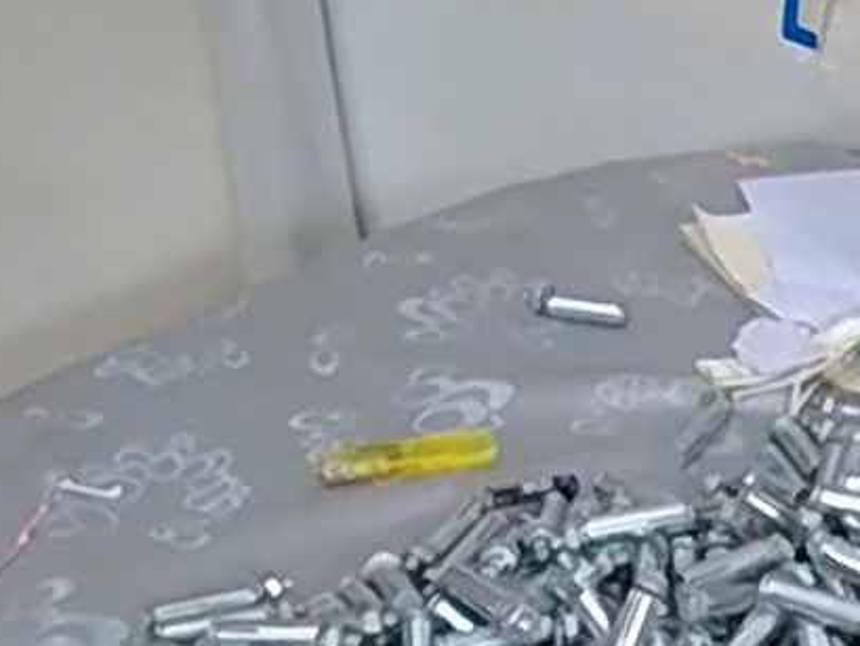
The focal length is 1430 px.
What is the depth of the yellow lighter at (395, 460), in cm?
63.2
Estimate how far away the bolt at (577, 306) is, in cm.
74.2
